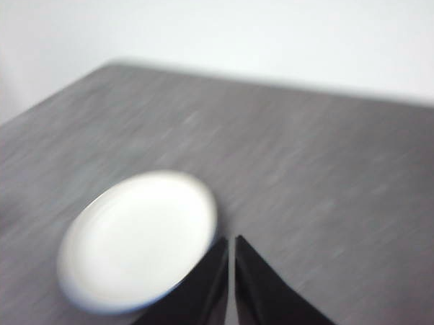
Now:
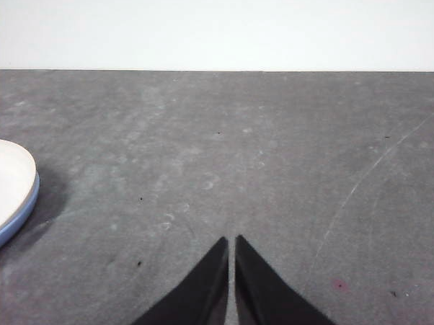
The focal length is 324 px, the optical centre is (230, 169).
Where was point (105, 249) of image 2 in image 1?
hidden
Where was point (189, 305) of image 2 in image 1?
on the gripper
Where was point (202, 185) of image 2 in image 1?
[332, 247]
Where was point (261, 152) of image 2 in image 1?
[390, 221]
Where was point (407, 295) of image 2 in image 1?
out of view
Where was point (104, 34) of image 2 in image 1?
[260, 53]
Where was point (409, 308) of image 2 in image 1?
out of view
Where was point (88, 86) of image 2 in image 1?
[241, 104]
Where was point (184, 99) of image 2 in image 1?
[324, 135]
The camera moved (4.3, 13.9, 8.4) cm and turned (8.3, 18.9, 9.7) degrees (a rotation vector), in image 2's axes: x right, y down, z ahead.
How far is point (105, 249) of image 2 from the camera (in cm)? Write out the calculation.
Same point in image 1: hidden, so can't triangulate
Depth: about 28.1 cm
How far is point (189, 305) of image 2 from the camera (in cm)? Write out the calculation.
Same point in image 1: it moves with the camera, so can't triangulate
Depth: about 7.7 cm
